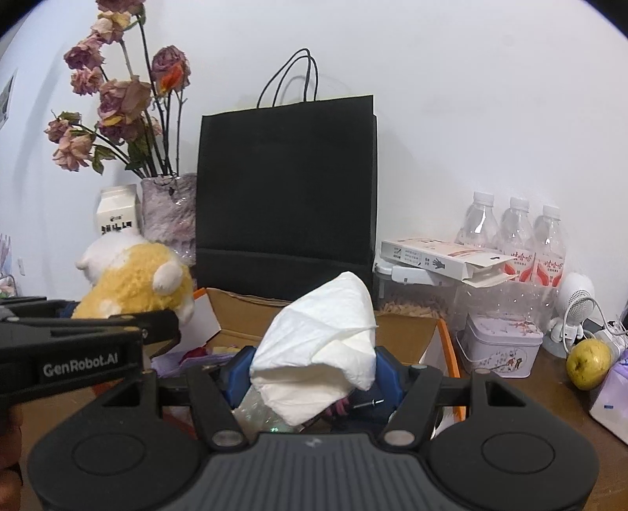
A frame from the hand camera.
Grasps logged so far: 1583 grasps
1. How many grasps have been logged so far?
1583 grasps
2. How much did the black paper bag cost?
The photo doesn't show a price, so I can't tell.
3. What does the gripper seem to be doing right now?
It looks like it's holding a crumpled white tissue over an open box, either picking it up or dropping it in.
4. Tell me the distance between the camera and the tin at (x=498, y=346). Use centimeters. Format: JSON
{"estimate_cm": 30.0}
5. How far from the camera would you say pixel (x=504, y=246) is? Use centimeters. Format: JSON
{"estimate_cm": 35.6}
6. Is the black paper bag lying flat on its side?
No, it's standing upright with its handles up.
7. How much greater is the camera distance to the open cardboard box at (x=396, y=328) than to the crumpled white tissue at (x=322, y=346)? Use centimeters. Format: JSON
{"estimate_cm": 21.9}
